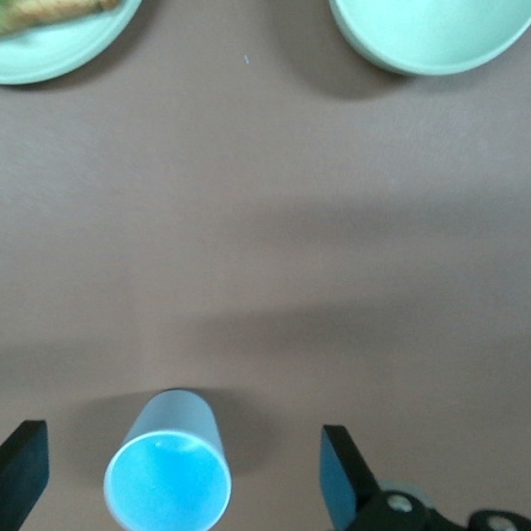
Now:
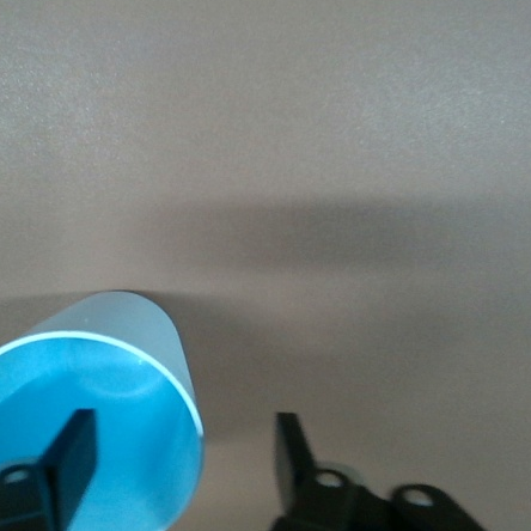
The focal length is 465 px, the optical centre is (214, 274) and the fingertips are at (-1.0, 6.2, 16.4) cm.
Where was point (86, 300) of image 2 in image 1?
[156, 398]
